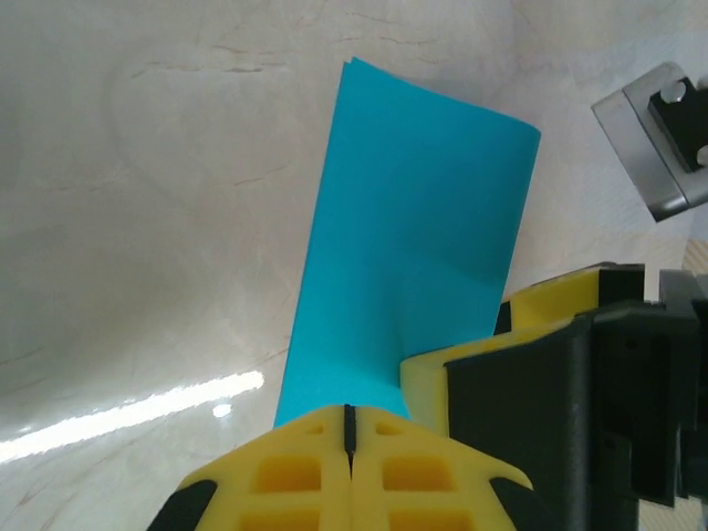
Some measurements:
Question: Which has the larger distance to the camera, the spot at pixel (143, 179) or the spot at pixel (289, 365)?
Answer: the spot at pixel (289, 365)

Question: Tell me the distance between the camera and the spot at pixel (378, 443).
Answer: 7.2 cm

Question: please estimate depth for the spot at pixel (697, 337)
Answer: 9.1 cm

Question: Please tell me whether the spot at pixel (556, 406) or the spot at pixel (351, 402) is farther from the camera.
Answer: the spot at pixel (351, 402)

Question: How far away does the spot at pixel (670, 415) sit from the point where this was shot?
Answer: 9.6 cm

